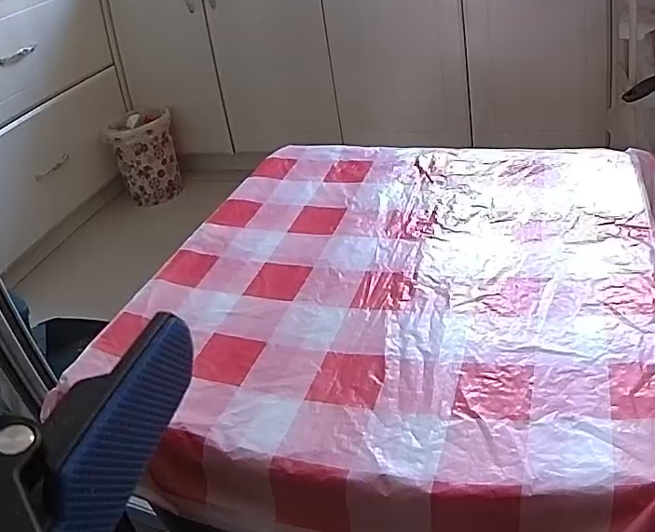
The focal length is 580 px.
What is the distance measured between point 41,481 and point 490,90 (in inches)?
57.40

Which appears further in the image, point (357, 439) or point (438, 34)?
point (438, 34)

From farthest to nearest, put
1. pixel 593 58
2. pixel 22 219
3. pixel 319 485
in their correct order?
pixel 22 219 > pixel 593 58 > pixel 319 485

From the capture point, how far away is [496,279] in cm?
50.6

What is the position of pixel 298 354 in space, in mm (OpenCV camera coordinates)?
(-25, 74, 473)

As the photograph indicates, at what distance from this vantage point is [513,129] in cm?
141.6

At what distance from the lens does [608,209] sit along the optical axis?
55.4 centimetres

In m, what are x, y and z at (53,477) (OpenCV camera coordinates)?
(-0.043, 0.034, 0.077)

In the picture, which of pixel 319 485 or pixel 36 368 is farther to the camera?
pixel 36 368

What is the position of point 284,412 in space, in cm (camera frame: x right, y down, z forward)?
(-3.4, 11.0, 42.2)

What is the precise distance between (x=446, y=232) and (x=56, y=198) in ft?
4.39

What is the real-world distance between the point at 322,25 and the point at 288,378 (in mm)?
1210

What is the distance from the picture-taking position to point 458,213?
23.80 inches

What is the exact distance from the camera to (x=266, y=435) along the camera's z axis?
40.4 cm

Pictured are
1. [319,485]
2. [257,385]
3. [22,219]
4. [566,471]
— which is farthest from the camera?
[22,219]

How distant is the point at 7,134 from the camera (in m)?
1.33

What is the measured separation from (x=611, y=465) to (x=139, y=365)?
315 millimetres

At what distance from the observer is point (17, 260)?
4.662ft

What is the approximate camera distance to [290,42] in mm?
1483

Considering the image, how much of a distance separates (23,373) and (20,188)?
80.2 centimetres

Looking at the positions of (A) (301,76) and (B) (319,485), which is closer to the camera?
(B) (319,485)

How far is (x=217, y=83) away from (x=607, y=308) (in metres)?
1.44

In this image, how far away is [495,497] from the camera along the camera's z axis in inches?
12.79
